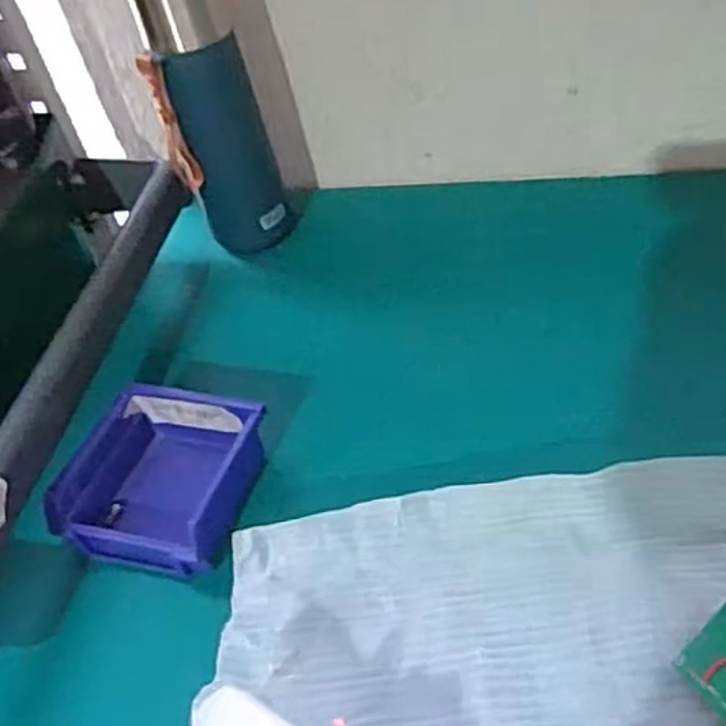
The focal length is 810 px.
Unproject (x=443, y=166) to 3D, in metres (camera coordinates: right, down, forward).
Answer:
(0.078, -0.179, 0.756)

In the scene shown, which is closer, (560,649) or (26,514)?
(560,649)

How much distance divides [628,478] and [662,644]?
9.5 cm

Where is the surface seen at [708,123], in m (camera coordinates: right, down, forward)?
(0.299, -0.205, 0.674)

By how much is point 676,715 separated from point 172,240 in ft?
1.79

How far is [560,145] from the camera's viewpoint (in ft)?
2.38

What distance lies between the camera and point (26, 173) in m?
0.67

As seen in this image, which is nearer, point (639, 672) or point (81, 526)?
point (639, 672)

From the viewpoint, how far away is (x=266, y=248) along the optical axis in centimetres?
73.3

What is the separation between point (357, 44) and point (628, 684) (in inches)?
21.27

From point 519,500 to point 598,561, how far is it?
57mm

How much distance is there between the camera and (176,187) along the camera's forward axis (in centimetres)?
68.2

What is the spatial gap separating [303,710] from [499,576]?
0.13m

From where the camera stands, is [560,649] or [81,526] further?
[81,526]

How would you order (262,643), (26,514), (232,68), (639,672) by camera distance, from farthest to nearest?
(232,68) > (26,514) > (262,643) > (639,672)

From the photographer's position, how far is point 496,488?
471 mm

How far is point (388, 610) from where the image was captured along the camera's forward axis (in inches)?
18.31

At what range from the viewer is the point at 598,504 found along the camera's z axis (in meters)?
0.46

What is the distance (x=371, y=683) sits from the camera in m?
0.44

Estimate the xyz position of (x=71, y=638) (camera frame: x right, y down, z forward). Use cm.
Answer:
(-17.1, 16.7, 50.9)

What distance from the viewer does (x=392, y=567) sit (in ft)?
1.55

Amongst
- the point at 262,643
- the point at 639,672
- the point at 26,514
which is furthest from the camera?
the point at 26,514

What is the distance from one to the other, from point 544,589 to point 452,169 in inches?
17.12
